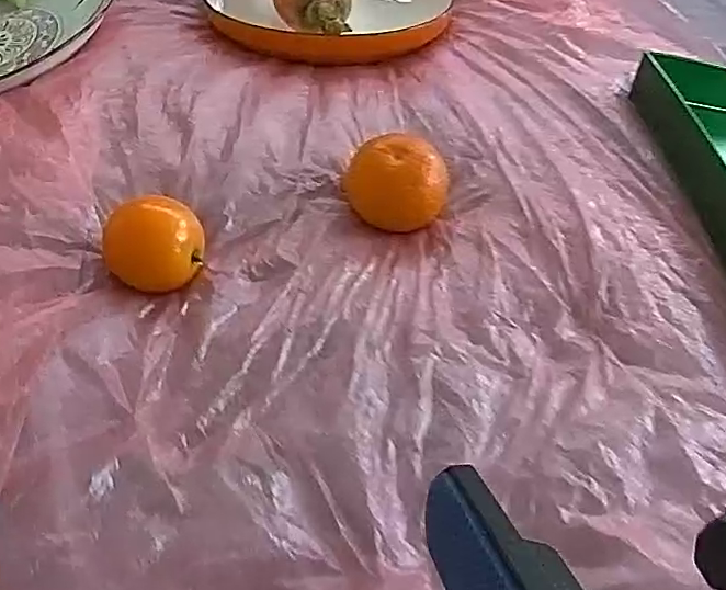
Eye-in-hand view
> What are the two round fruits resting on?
They are resting on a wrinkled pink plastic sheet.
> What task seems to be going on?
The gripper seems to be about to pick up one of the orange fruits.
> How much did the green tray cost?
Can't tell from the photo.
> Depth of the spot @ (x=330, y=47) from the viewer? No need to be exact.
The spot @ (x=330, y=47) sits about 38 cm away.
